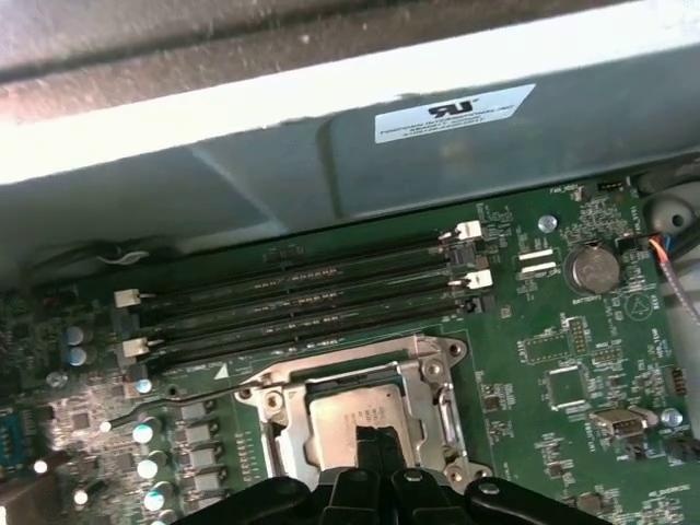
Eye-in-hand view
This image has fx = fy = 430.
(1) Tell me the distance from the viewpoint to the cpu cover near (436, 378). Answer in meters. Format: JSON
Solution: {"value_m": 0.184}
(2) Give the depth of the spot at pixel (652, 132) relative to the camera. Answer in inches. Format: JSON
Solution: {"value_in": 5.5}
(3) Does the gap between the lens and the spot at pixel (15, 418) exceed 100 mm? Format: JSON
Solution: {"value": true}
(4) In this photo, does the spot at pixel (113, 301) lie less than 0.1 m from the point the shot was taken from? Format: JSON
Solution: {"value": false}
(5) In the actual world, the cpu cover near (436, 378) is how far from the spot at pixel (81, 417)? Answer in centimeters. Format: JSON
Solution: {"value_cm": 15.7}
